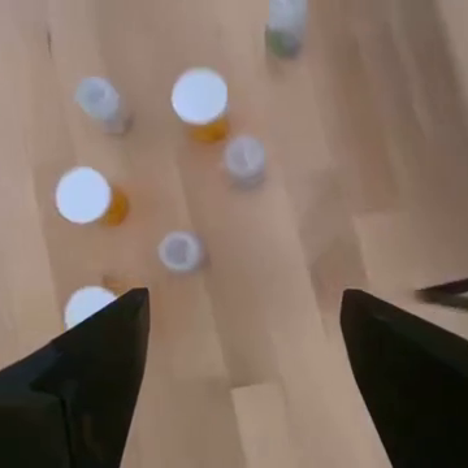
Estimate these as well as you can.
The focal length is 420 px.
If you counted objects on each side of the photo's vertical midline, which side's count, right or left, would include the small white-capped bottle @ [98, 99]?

Left.

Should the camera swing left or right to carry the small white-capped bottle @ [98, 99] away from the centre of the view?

Right.

